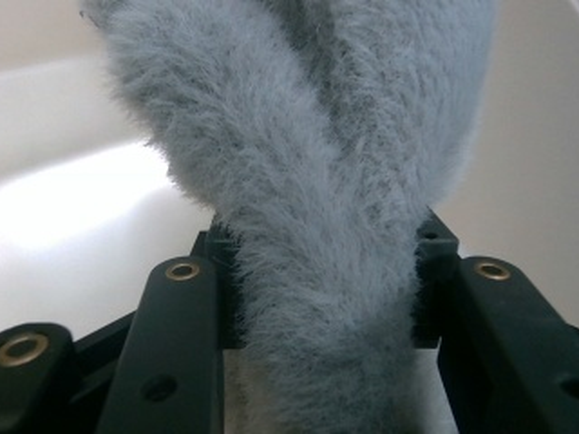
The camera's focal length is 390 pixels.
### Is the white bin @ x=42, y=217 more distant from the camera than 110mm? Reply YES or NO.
YES

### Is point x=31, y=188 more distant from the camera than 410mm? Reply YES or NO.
NO

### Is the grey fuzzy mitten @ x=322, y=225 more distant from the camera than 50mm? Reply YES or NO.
YES

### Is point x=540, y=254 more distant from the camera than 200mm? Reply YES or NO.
YES

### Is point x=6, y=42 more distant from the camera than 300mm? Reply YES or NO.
NO

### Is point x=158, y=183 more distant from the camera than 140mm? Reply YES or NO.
YES

